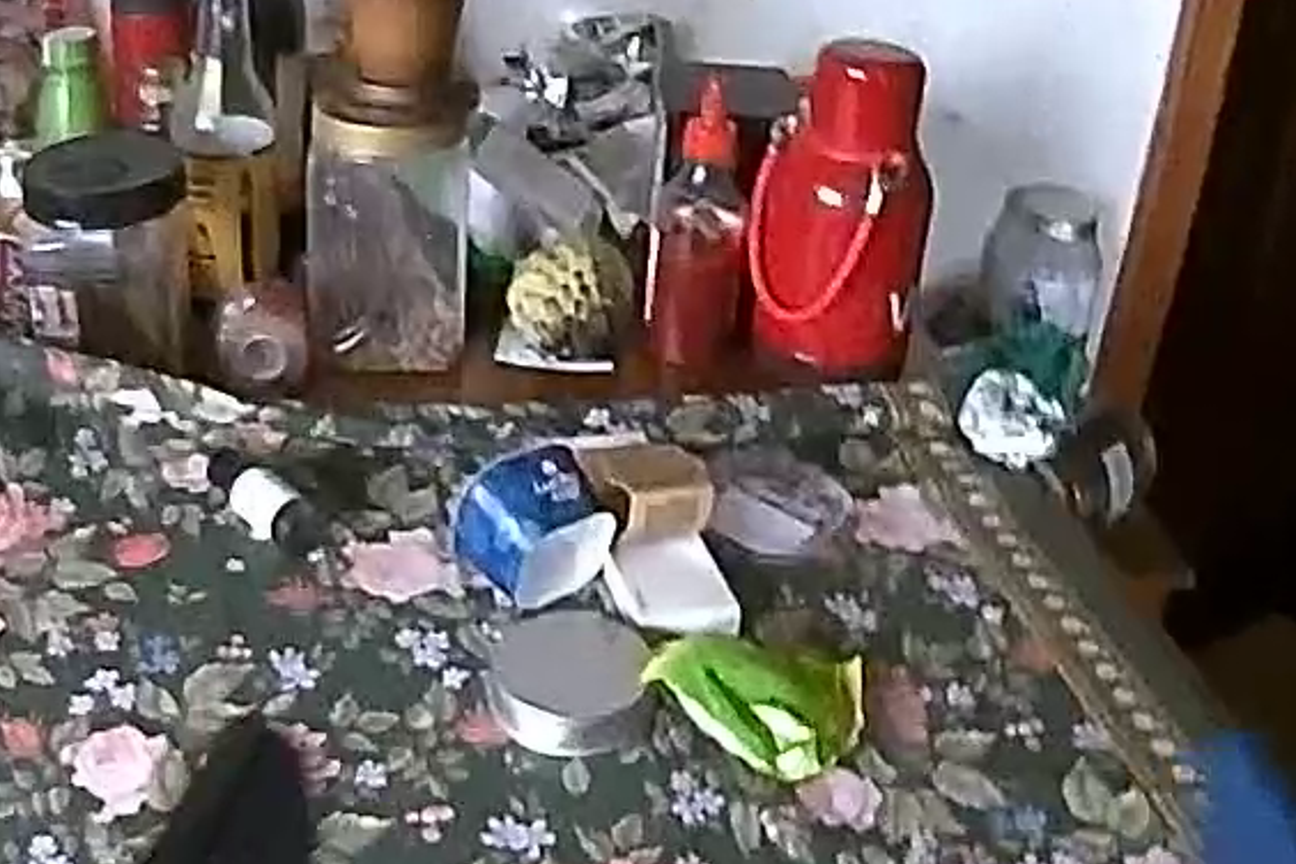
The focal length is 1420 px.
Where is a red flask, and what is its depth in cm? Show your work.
Pixel: (842, 203)
Opposite edges: (820, 374), (861, 39)
Size in the image = sqrt((861 - 820)**2 + (374 - 39)**2) = 337 px
Physical size ~ 19.6 cm
Distance = focal length * physical size / size in the image = 1420 * 19.6 / 337 = 82.6 cm
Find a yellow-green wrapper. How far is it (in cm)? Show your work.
Pixel: (789, 711)
Opposite edges: (670, 693), (857, 727)
Size in the image = sqrt((857 - 670)**2 + (727 - 693)**2) = 190 px
Physical size ~ 7.9 cm
Distance = focal length * physical size / size in the image = 1420 * 7.9 / 190 = 59.0 cm
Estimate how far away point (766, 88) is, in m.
0.855
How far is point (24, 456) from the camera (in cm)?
65.6
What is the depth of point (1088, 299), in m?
1.223
